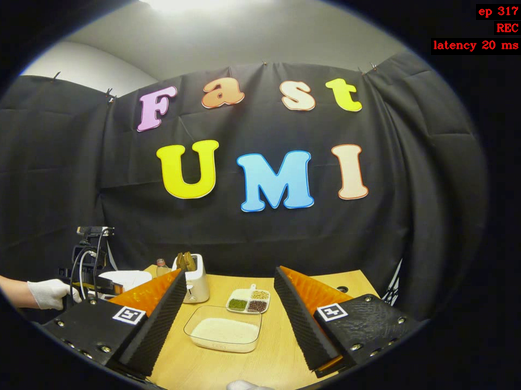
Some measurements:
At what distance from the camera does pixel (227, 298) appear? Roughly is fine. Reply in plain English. I'd say 56 cm.
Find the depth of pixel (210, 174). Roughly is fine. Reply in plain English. I'd say 78 cm.
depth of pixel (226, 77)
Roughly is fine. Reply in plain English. Close to 79 cm.
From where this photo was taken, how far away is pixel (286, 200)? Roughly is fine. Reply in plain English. It's roughly 80 cm from the lens.
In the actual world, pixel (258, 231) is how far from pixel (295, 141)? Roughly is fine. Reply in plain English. Roughly 51 cm in a straight line.
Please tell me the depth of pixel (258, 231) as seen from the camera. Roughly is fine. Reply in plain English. It's about 80 cm away.
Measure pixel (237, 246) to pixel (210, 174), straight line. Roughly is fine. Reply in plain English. Best guess: 41 cm.
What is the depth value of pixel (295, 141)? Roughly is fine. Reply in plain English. Approximately 79 cm.
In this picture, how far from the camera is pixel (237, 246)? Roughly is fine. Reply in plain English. Somewhere near 80 cm.
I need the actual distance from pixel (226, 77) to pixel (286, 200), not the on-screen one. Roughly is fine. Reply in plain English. Approximately 85 cm.
